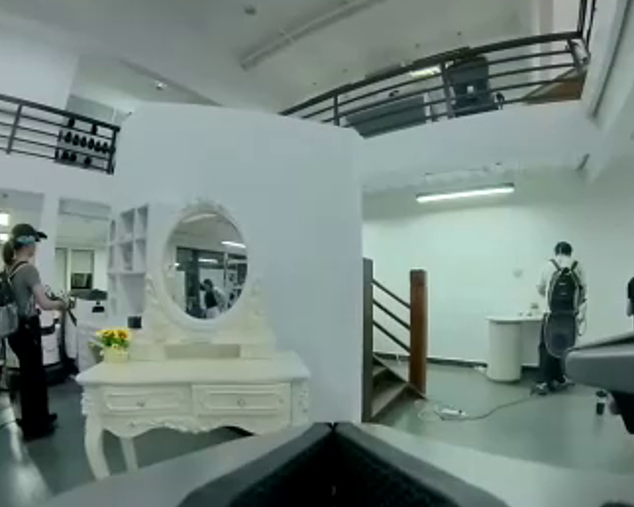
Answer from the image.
Input: camera to the spot at 503,105 distance pls
(Unit: m) Just the number.
Output: 2.72
Input: For this image, is the spot at 205,16 less than 2 meters away from the camera?
Output: No
Input: Point to a white partition wall, then give the depth in m.
Output: 291,236, 1.80 meters
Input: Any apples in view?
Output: No
